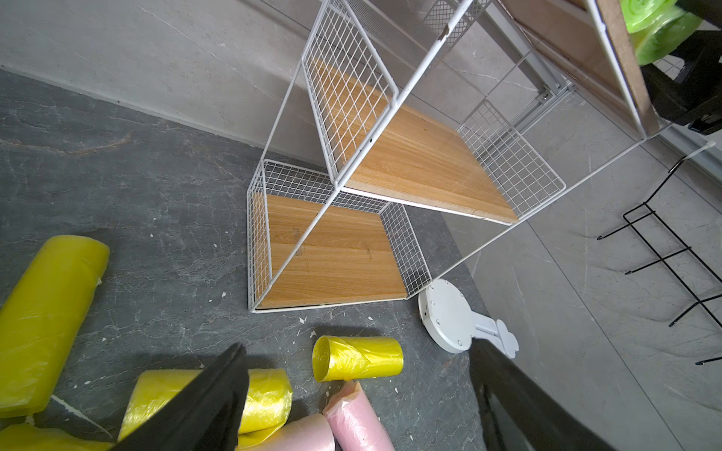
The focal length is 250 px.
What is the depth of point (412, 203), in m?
0.24
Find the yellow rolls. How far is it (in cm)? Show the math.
Location: (358, 357)
Edge pixels: (312, 358), (403, 358)
Apparent size = 403 - 312 = 91 px
Actual size: about 13.2 cm
Distance = focal length * actual size / apparent size = 250 * 13.2 / 91 = 36.3 cm
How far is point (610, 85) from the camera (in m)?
0.22
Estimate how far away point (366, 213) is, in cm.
58.0
